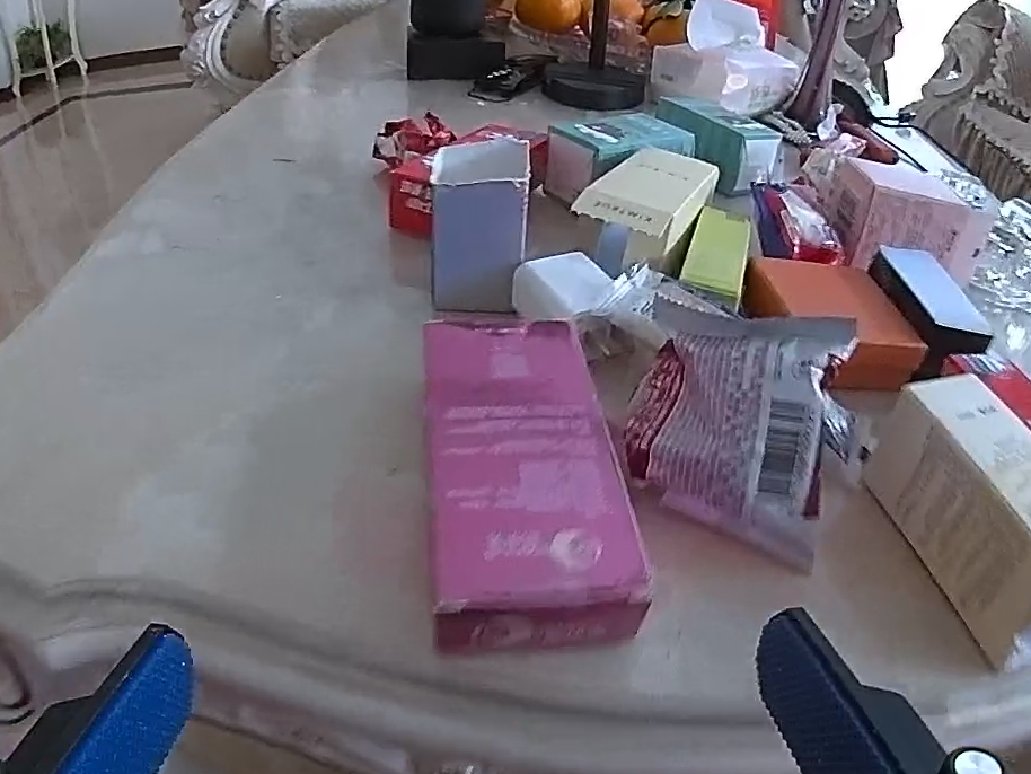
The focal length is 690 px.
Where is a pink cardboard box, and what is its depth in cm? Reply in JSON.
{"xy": [534, 525], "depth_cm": 18.4}
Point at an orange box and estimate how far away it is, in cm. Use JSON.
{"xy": [778, 286], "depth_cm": 28.7}
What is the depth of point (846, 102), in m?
0.612
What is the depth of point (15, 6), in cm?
228.4
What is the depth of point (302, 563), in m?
0.206
